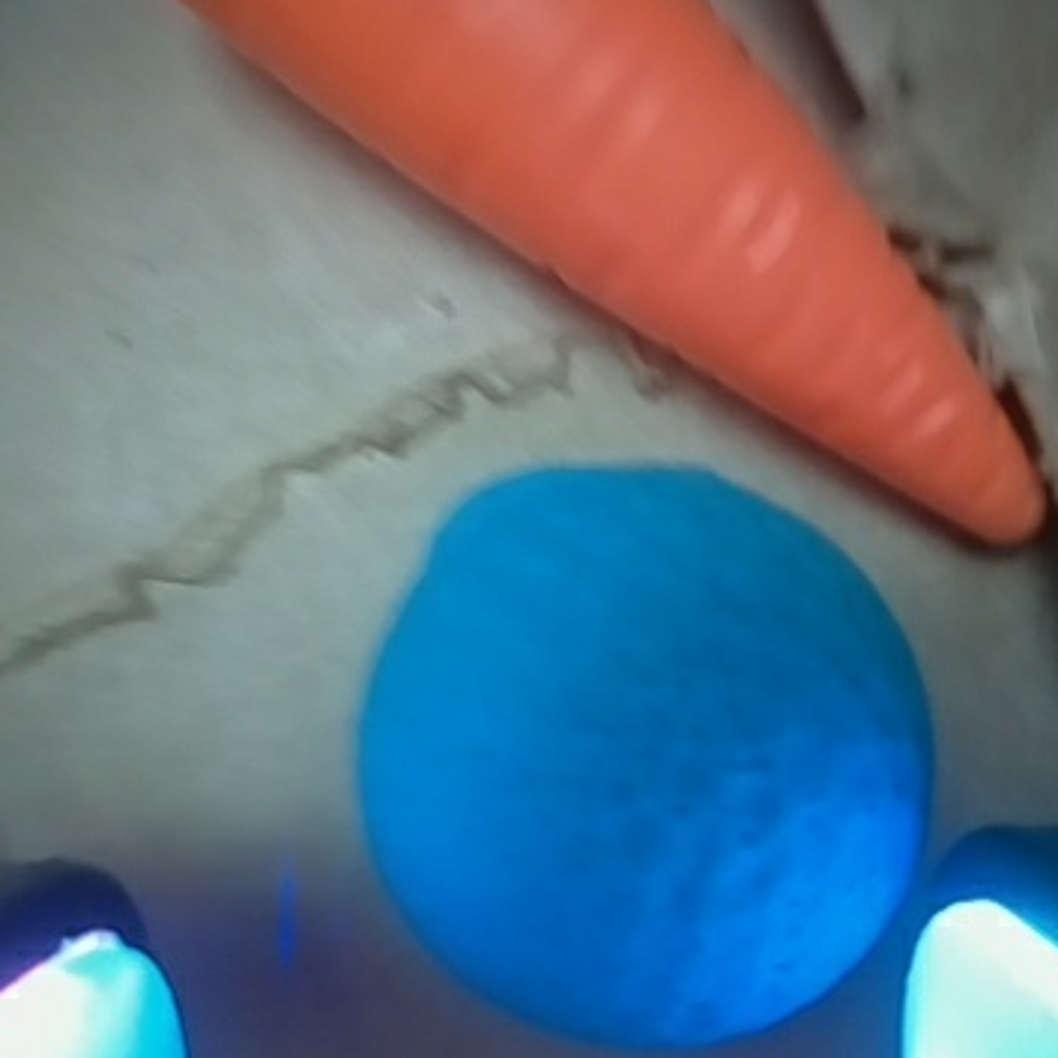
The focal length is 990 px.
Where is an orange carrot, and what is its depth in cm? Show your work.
Pixel: (467, 7)
Opposite edges: (522, 252), (707, 5)
Apparent span = √((707 - 522)² + (252 - 5)²) = 309 px
Actual span ≈ 2.3 cm
Depth = focal length · actual span / apparent span = 990 · 2.3 / 309 = 7.4 cm
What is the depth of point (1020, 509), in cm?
8.2
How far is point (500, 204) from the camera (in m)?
0.08
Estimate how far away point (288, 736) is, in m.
0.09
